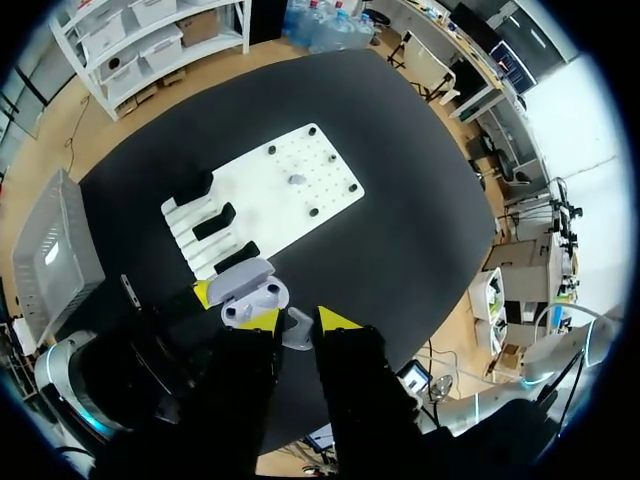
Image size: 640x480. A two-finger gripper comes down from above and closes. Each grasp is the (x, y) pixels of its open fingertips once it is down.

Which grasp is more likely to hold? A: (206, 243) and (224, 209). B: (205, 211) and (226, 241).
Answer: B

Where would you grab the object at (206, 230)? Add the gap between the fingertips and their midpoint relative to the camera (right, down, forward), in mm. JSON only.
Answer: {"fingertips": [[209, 212], [224, 237]], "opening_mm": 43, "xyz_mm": [-127, -12, 279]}

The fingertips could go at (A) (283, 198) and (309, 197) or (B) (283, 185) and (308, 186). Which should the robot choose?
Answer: B

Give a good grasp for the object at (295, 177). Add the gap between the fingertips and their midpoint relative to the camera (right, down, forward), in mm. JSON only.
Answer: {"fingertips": [[280, 196], [310, 174]], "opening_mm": 61, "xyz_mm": [-17, -74, 317]}

